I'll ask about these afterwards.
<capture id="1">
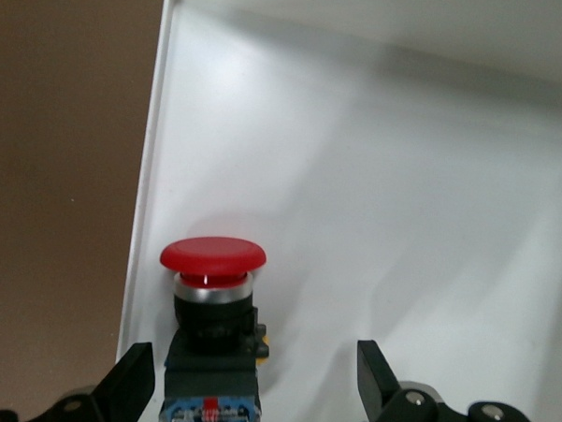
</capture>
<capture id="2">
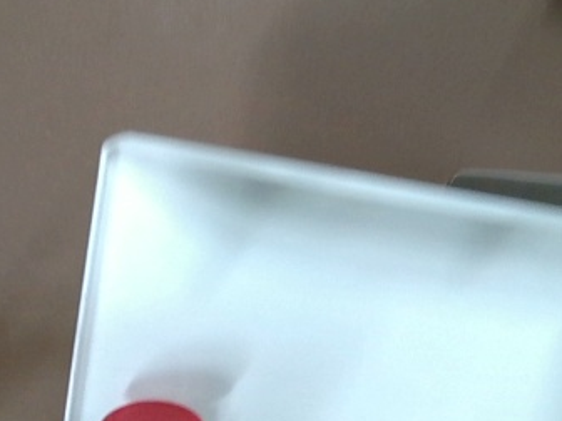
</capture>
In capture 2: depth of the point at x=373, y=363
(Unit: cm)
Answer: about 25.4 cm
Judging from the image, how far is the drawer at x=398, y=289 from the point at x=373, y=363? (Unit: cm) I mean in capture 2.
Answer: about 3.1 cm
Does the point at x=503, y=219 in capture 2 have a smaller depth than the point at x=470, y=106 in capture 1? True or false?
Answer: false
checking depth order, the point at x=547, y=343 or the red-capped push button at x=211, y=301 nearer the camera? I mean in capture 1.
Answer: the red-capped push button at x=211, y=301
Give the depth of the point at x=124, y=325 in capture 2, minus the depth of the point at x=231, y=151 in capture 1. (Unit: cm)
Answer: 8.6 cm
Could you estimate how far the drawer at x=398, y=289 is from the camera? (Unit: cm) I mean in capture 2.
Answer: about 25.2 cm
